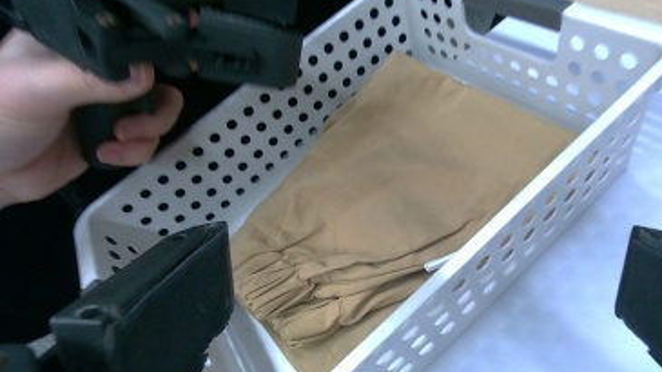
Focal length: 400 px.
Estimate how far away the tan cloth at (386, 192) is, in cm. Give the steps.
True size ≈ 21.0 cm
Edges: (261, 318), (484, 95)
Size in the image = sqrt((484 - 261)^2 + (318 - 95)^2) = 315 px
Distance = focal length * true size / size in the image = 400 * 21.0 / 315 = 26.7 cm
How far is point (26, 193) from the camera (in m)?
0.21
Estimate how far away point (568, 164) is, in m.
0.16
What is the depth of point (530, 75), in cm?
25.4
